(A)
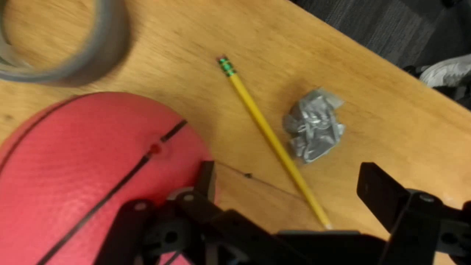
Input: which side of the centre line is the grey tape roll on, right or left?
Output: left
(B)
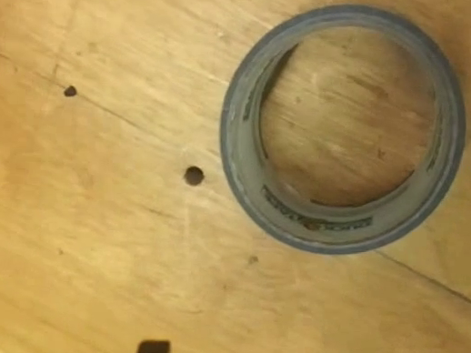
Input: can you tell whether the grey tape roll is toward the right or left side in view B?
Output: right
